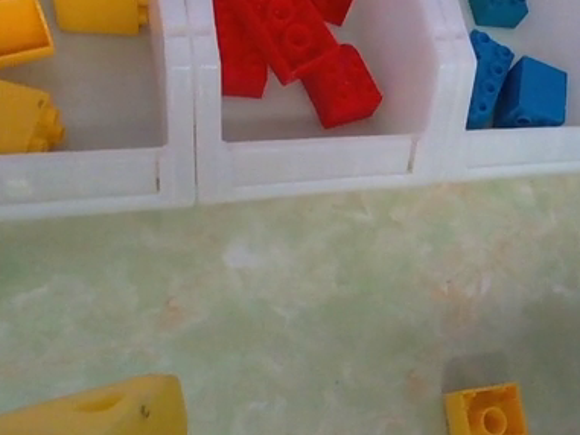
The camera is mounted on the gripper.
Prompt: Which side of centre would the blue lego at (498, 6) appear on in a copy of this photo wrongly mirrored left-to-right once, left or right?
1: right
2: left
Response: 2

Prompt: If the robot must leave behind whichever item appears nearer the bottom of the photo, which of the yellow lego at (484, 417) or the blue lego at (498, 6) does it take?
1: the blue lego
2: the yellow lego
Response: 1

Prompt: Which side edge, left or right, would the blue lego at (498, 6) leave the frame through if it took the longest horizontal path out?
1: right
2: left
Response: 2

